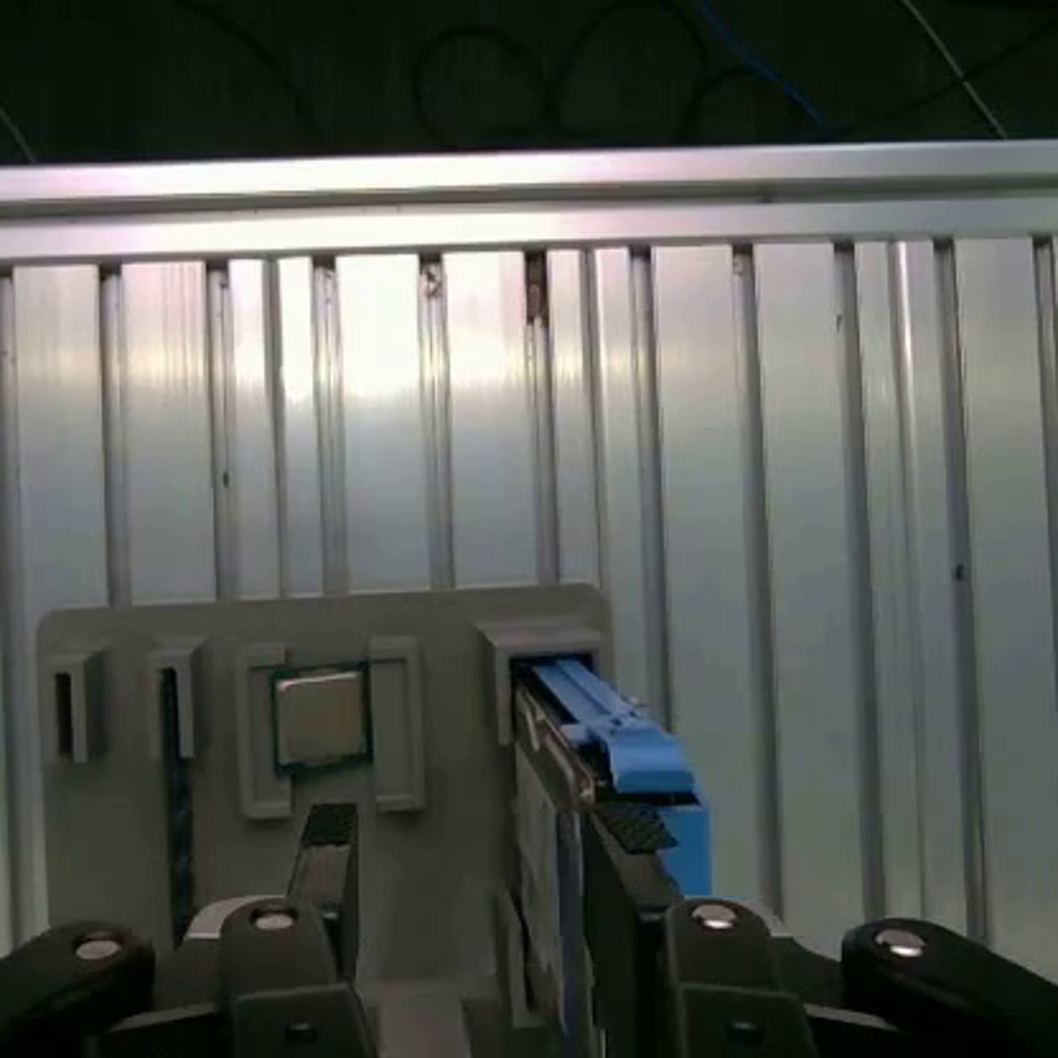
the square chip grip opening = 3.2 cm
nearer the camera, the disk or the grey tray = the disk
